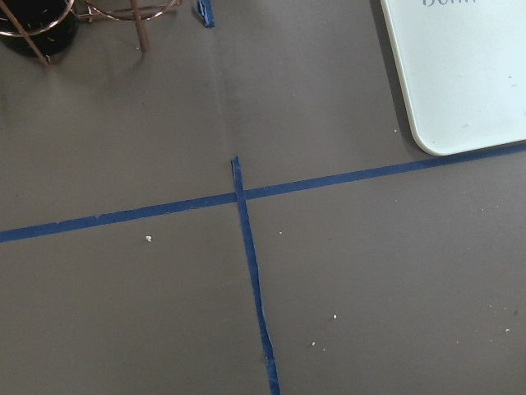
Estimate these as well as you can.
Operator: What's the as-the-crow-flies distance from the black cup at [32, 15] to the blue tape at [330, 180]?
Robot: My estimate is 300 mm.
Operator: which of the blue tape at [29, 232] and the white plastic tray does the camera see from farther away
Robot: That would be the white plastic tray.
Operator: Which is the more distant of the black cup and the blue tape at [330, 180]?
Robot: The farther one is the blue tape.
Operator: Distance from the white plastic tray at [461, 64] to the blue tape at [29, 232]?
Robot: Looks like 498 mm.
